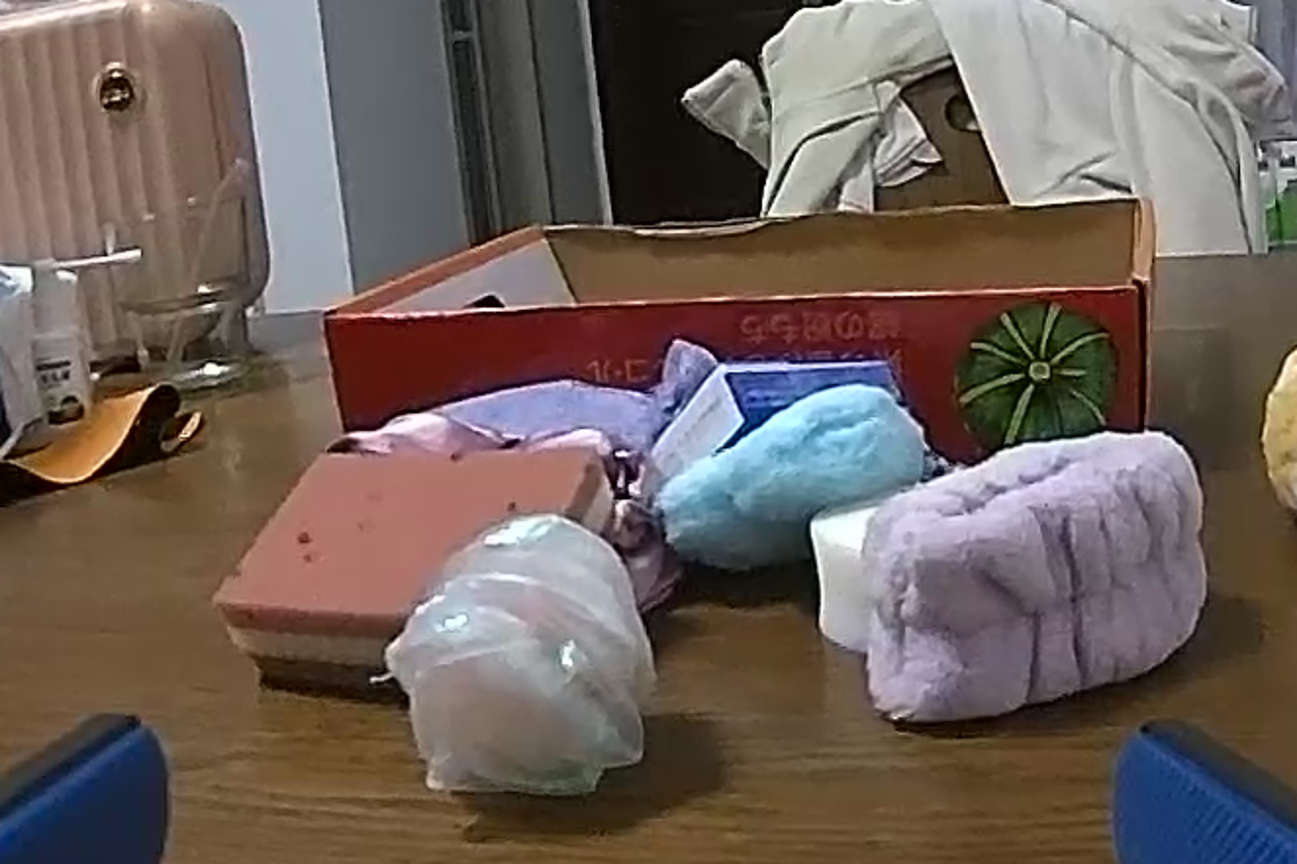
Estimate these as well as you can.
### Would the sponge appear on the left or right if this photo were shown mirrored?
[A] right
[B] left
A

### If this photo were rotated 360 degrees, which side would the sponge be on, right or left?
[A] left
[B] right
A

